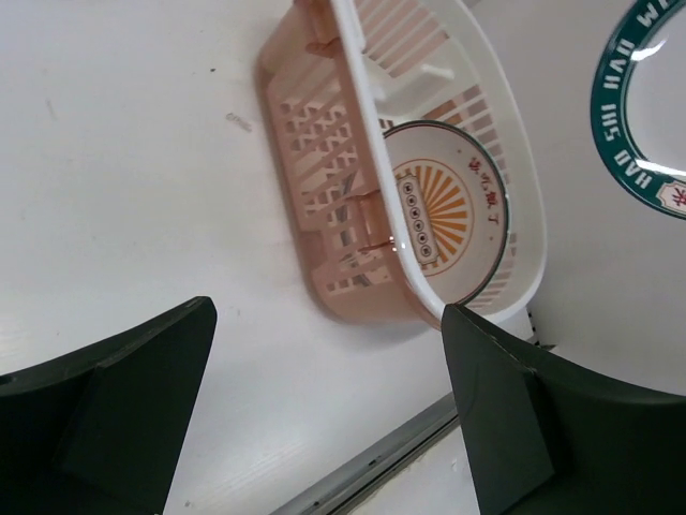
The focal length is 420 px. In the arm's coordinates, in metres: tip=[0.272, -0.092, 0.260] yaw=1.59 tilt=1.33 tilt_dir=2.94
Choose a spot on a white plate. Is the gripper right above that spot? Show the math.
White plate: at (451, 188)
Going straight down, the gripper lands at: (123, 366)
Offset right in the image ≈ 0.228 m
Offset up in the image ≈ 0.180 m
Image right, in the arm's axes = (cos(yaw), sin(yaw)) = (cos(1.59), sin(1.59)) = (-0.019, 1.000)
Image up, in the arm's axes = (-sin(yaw), cos(yaw)) = (-1.000, -0.019)
Move = offset right × image right + offset up × image up = 0.228 × (-0.019, 1.000) + 0.180 × (-1.000, -0.019) = (-0.184, 0.225) m
Goal = tip + move = (0.272, -0.092) + (-0.184, 0.225) = (0.088, 0.133) m
Distance to move = √((-0.184)² + 0.225²) = 0.291 m
Lined up (within 0.02 m)? 0.291 ≥ 0.02, so no
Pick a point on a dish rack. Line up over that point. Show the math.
Dish rack: at (348, 69)
Going straight down, the gripper lands at: (123, 366)
Offset right in the image ≈ 0.085 m
Offset up in the image ≈ 0.231 m
Image right, in the arm's axes = (cos(yaw), sin(yaw)) = (cos(1.59), sin(1.59)) = (-0.019, 1.000)
Image up, in the arm's axes = (-sin(yaw), cos(yaw)) = (-1.000, -0.019)
Move = offset right × image right + offset up × image up = 0.085 × (-0.019, 1.000) + 0.231 × (-1.000, -0.019) = (-0.233, 0.081) m
Goal = tip + move = (0.272, -0.092) + (-0.233, 0.081) = (0.039, -0.011) m
Distance to move = √((-0.233)² + 0.081²) = 0.247 m
Lined up before moving (within 0.02 m)? 0.247 ≥ 0.02, so no
